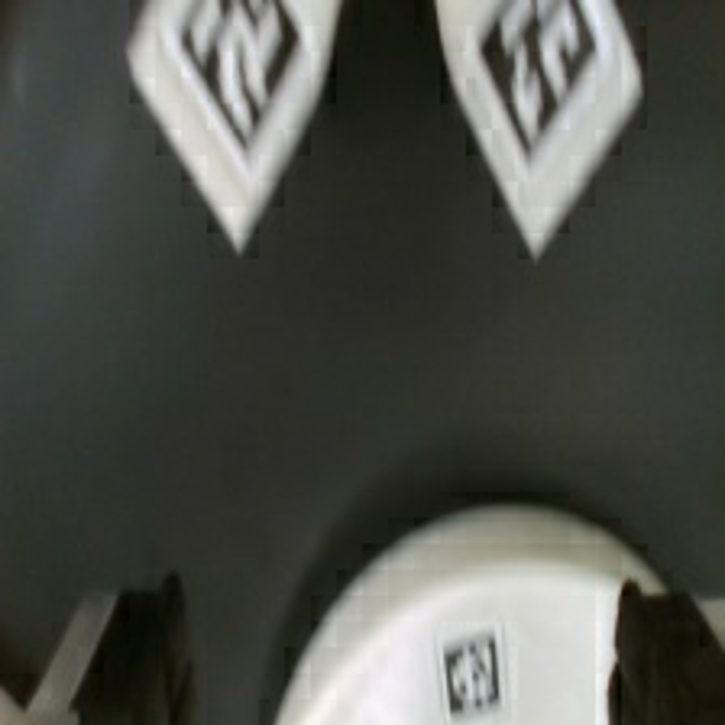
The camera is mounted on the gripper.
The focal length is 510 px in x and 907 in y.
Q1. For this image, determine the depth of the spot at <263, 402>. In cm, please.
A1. It's about 17.6 cm away.

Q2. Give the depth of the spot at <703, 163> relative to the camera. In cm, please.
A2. Estimated at 16.0 cm.

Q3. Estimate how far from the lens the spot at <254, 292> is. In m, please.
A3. Its depth is about 0.167 m.

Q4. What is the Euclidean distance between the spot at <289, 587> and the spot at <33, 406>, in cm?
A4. roughly 9.5 cm

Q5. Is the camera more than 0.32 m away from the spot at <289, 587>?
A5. No

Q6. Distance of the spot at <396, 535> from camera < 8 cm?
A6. No

